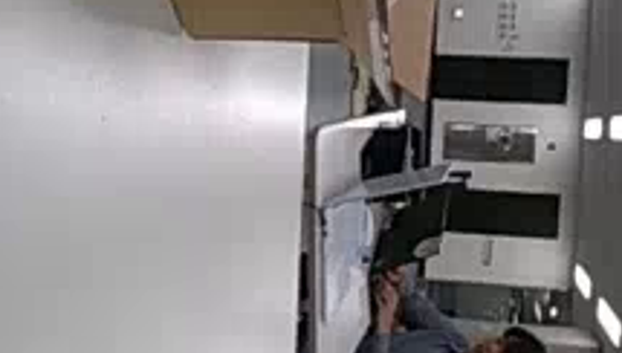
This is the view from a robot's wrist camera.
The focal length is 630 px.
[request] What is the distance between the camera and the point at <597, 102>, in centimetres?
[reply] 883.9 cm
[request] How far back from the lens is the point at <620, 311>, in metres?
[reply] 6.666 m
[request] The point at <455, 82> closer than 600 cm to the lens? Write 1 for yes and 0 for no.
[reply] 0
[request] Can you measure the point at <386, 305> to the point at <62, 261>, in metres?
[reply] 1.574 m
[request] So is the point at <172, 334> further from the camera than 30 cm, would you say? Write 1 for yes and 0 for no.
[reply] 1
